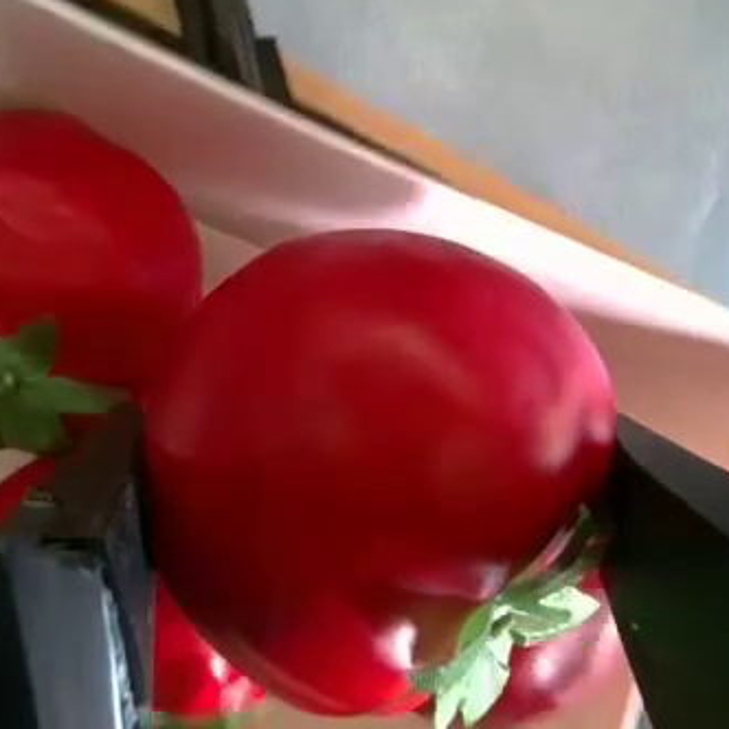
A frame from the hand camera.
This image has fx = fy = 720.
Before the grasp: does the red tomato @ (383, 398) fit within a 9 cm grip aperture? Format: JSON

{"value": true}

Range to the red tomato @ (383, 398) (centimetres)? Format: JSON

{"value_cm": 7.7}

